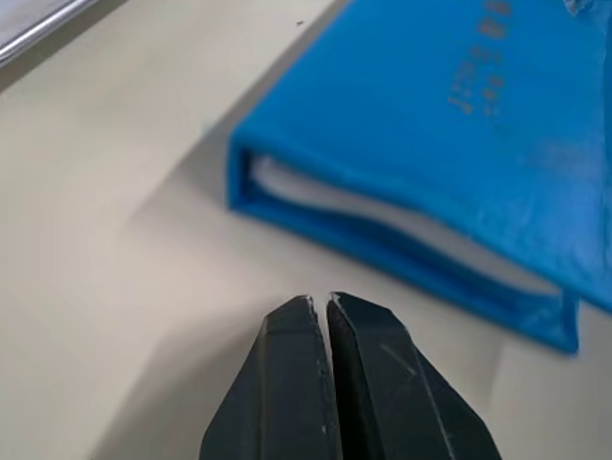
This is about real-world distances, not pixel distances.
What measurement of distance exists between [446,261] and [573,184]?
0.125 feet

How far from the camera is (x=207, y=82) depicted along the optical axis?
0.516 feet

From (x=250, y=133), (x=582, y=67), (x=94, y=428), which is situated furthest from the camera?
(x=582, y=67)

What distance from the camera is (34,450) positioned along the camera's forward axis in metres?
0.084

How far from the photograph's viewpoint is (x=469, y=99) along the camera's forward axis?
5.58 inches

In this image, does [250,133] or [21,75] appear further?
[21,75]

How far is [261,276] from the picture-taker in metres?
0.116

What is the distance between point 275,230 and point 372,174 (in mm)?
26

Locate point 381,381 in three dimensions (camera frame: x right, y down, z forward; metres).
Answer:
(0.009, 0.019, 0.067)

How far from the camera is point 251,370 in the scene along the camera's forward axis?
0.248 ft

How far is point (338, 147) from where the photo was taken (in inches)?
4.63

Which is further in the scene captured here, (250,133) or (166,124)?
(166,124)

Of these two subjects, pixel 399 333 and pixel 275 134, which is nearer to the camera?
pixel 399 333

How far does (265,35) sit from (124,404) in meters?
0.130

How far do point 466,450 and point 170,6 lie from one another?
16.9 cm

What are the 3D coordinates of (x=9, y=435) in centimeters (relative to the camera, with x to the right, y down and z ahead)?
(-4.9, 3.4, 8.5)

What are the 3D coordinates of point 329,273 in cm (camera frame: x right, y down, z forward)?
(0.5, 1.0, 12.0)

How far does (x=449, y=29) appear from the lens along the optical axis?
16.6 centimetres

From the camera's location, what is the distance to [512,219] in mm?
115

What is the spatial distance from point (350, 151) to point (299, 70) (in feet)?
0.108

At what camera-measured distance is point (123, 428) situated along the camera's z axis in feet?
0.292

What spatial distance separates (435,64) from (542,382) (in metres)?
0.085

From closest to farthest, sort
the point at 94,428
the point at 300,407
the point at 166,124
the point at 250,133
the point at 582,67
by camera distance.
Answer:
the point at 300,407 < the point at 94,428 < the point at 250,133 < the point at 166,124 < the point at 582,67
